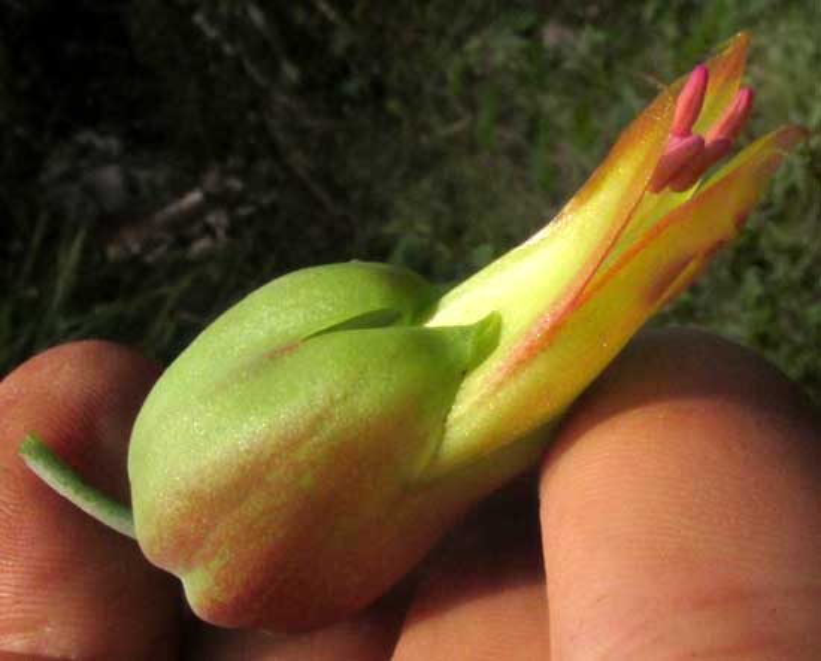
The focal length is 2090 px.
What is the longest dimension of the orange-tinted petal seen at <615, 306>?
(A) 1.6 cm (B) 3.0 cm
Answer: B
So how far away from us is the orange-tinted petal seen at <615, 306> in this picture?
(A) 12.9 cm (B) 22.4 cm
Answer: A
